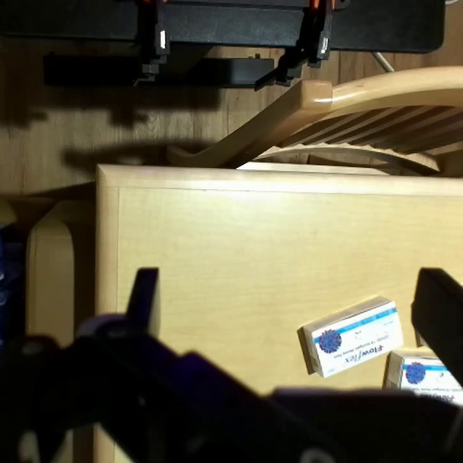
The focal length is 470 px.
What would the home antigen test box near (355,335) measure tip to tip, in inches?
5.0 inches

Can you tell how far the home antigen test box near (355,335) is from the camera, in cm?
60.2 centimeters

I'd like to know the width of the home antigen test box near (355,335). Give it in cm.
6.9 centimeters

